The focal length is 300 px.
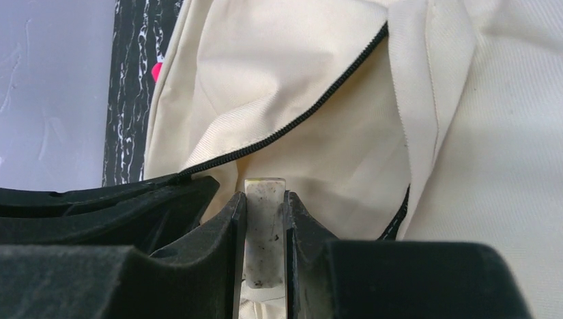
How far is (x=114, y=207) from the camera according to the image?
0.475ft

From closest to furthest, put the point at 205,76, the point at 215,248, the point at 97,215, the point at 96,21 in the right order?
the point at 215,248
the point at 97,215
the point at 205,76
the point at 96,21

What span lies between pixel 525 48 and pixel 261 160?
154mm

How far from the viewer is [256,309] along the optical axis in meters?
0.18

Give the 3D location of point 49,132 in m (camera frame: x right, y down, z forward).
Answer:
(-0.422, -0.050, 0.532)

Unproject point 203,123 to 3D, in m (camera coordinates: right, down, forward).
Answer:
(-0.054, -0.024, 0.204)

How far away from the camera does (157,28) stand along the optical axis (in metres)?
0.45

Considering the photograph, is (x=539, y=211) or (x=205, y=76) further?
(x=205, y=76)

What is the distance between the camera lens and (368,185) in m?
0.17

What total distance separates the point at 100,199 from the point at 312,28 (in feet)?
0.49

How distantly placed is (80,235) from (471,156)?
0.569 ft

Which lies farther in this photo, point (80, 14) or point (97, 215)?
point (80, 14)

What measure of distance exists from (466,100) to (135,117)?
1.580 ft

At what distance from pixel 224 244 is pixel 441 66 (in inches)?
4.57

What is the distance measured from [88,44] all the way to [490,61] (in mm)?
654

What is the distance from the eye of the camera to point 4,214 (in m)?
0.12

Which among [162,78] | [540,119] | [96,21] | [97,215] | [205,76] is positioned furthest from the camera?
[96,21]

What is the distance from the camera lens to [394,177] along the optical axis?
0.16 m

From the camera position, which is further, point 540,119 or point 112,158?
point 112,158

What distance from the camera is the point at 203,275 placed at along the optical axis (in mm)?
70

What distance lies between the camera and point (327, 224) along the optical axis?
0.18 meters

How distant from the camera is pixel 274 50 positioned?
179mm

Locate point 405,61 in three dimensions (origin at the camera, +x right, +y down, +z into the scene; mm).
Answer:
(53, -42, 127)
